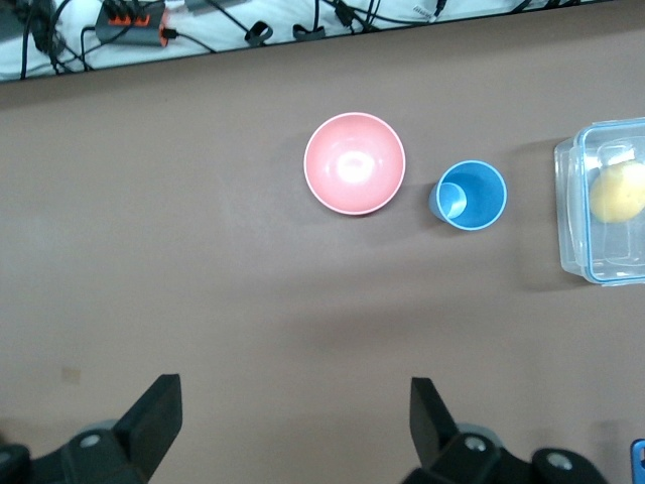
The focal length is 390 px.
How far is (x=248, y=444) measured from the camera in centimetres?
59.6

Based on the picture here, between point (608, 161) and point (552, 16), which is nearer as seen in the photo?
point (608, 161)

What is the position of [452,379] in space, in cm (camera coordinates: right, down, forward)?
(19.0, 20.4, 58.2)

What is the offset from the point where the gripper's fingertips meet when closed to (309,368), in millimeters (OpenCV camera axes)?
(-12, 129, 425)

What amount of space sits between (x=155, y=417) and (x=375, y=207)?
17.12 inches

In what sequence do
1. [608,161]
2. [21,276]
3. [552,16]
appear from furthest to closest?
[21,276] > [552,16] > [608,161]

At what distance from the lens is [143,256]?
595 mm

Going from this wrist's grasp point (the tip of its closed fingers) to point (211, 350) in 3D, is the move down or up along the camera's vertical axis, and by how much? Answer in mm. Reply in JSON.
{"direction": "down", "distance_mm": 103}

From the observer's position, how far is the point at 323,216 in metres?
0.582

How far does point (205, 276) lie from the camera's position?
59.2cm

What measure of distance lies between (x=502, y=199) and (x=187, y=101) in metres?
0.465

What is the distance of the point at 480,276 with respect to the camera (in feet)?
1.889

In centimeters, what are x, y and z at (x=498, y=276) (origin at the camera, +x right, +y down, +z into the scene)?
(25.6, 4.9, 57.5)

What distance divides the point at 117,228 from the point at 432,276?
484mm

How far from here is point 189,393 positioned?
1.961ft

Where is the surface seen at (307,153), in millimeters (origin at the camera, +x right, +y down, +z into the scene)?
(-23, -122, 531)

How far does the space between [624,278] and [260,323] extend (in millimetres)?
496

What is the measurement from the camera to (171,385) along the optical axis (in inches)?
5.53

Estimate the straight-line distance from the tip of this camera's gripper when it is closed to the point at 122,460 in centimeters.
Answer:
7.6

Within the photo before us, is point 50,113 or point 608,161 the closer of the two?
point 608,161

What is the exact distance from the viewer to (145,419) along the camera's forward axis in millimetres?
120

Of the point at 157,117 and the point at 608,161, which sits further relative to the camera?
the point at 157,117

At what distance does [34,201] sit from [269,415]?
0.492 m

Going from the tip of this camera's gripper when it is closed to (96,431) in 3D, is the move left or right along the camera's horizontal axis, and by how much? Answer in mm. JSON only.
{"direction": "left", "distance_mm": 55}

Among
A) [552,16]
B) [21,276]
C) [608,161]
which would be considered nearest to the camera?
[608,161]

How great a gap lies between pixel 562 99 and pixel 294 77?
0.394 meters

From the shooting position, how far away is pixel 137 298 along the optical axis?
597mm
